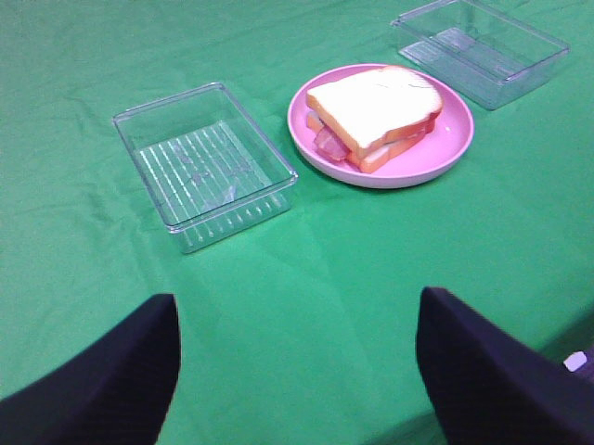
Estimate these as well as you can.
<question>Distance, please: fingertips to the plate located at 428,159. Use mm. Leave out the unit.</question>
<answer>431</answer>
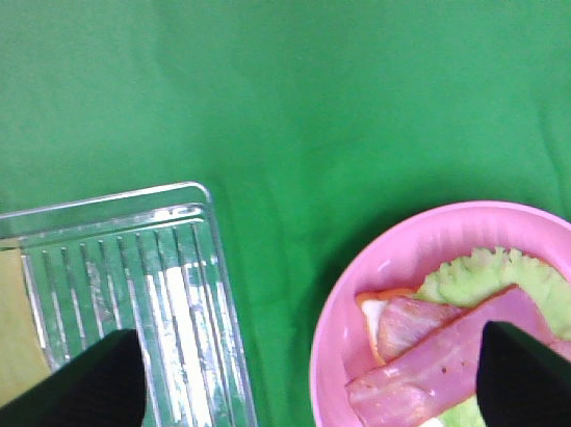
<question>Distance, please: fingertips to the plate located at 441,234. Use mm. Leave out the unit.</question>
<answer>221</answer>
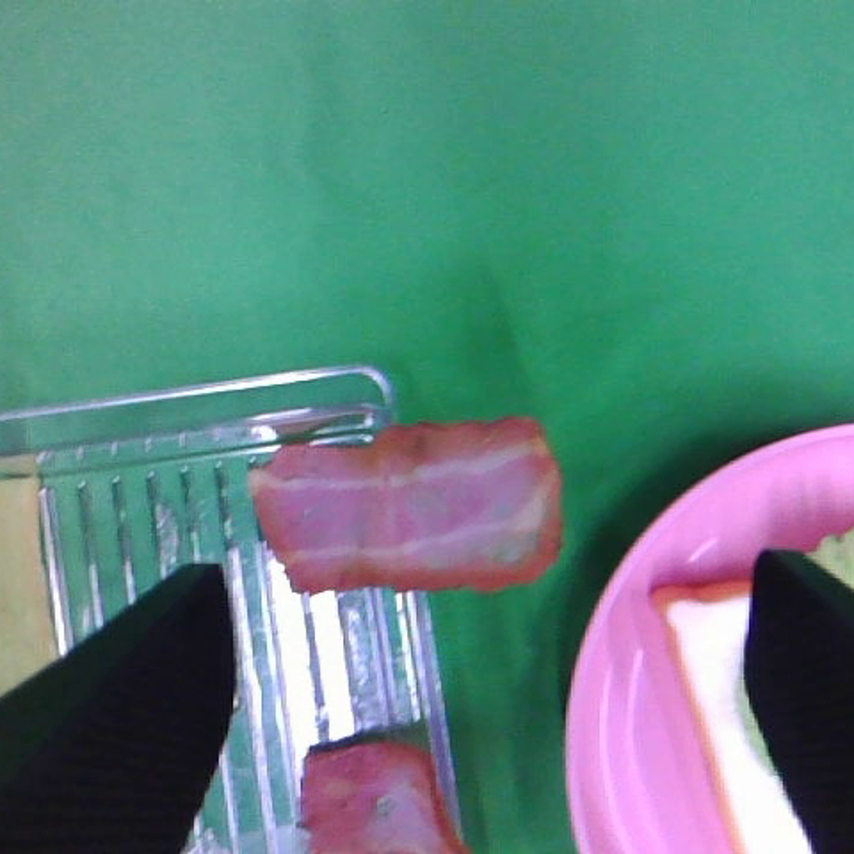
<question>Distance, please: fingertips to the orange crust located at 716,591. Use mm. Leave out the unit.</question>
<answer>179</answer>
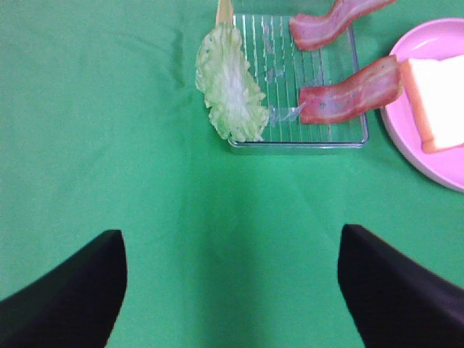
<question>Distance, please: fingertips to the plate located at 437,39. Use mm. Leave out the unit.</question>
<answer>428</answer>
